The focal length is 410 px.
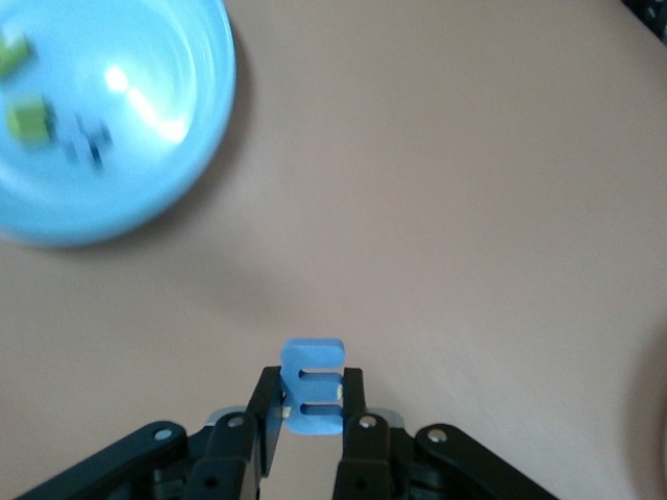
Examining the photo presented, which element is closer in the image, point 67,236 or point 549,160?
point 67,236

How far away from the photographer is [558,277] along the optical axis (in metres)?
0.26

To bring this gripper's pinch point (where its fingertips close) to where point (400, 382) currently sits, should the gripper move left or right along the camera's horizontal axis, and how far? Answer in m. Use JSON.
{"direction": "right", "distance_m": 0.050}

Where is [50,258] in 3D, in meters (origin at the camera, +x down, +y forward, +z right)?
(0.003, 0.245, -0.175)

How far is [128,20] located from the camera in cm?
24.9

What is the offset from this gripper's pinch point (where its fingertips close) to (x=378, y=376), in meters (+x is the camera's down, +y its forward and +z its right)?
(0.014, 0.087, 0.036)

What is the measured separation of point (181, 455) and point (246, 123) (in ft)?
0.66

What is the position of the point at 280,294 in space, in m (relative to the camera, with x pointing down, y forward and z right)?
(0.025, 0.251, -0.035)

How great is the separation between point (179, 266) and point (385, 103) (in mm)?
166

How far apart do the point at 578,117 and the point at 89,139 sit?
314 mm

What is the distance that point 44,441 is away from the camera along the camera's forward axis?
9.42 inches

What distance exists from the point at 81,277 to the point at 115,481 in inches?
7.46

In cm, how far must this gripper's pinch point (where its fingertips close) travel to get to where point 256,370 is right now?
9.2

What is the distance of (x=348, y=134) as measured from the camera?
0.847 feet

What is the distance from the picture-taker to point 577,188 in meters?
0.26

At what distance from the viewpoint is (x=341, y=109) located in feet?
0.85

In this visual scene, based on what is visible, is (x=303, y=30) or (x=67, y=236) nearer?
(x=67, y=236)

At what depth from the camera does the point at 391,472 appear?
0.10 metres

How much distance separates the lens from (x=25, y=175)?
0.783 ft

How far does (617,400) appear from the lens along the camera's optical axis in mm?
258

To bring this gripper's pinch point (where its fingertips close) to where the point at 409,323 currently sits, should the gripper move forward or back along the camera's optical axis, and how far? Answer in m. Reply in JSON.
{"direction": "forward", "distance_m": 0.090}

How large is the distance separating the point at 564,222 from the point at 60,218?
310 mm

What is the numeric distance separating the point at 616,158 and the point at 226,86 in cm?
25.4

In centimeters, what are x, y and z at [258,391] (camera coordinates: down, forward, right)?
(4.8, 14.2, -2.7)
